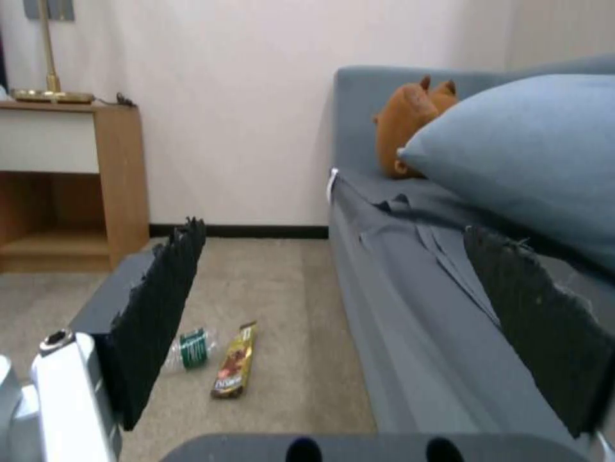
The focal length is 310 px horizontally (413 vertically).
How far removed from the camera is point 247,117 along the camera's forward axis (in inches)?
53.45

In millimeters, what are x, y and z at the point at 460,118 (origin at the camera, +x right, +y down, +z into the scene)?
(272, -152, 554)

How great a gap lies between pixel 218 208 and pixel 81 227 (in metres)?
0.55

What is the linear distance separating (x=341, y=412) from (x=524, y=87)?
1.876 feet

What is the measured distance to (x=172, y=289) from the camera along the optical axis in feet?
0.31

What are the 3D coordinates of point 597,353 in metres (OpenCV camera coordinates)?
(0.065, 0.021, 0.070)

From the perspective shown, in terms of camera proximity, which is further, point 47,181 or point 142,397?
point 47,181

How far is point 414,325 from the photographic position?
37.9cm

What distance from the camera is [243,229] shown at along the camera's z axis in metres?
1.45

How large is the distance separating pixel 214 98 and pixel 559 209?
1.24 meters

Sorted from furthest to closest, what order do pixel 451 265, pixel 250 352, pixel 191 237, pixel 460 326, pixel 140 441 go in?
pixel 250 352, pixel 140 441, pixel 451 265, pixel 460 326, pixel 191 237

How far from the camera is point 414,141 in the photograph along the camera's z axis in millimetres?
614

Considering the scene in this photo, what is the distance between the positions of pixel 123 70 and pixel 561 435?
1556 mm

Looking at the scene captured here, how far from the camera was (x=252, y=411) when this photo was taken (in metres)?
0.66

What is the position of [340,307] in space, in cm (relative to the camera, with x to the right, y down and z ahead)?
(10.3, 18.2, 100.3)

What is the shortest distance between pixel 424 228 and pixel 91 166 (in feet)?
3.49

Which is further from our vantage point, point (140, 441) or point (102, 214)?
point (102, 214)

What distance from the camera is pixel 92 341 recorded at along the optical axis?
0.220 ft

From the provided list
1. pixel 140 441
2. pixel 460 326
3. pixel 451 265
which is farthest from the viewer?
pixel 140 441

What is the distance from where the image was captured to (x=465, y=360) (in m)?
0.30

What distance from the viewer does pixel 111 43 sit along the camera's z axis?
4.159 ft

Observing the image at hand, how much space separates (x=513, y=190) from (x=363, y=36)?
3.333 feet

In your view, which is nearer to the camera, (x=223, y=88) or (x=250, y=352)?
(x=250, y=352)
